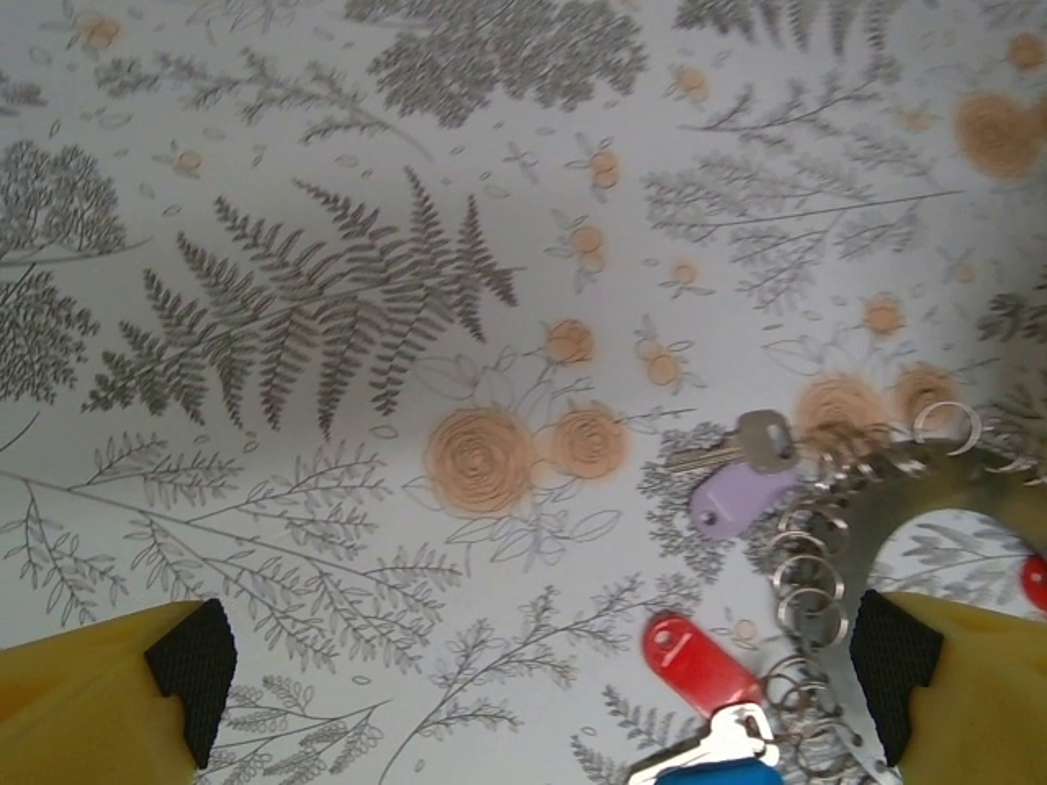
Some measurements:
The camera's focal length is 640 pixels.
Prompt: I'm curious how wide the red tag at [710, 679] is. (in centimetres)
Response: 2.2

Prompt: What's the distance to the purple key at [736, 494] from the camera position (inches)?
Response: 9.6

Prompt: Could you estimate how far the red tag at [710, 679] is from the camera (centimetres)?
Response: 22.7

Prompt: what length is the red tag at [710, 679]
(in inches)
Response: 1.6

